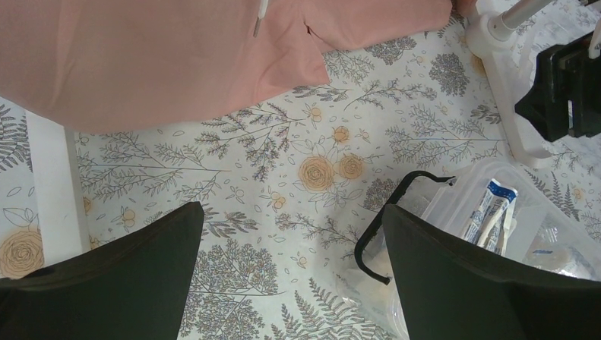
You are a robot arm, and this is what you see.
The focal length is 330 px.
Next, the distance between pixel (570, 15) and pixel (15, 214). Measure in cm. 75.7 cm
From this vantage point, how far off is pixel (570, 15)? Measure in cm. 50.1 cm
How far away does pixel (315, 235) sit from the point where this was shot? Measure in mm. 343 mm
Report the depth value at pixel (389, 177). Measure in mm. 376 mm
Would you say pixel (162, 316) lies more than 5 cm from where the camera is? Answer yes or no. Yes
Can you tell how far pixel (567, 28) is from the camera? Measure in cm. 49.4 cm
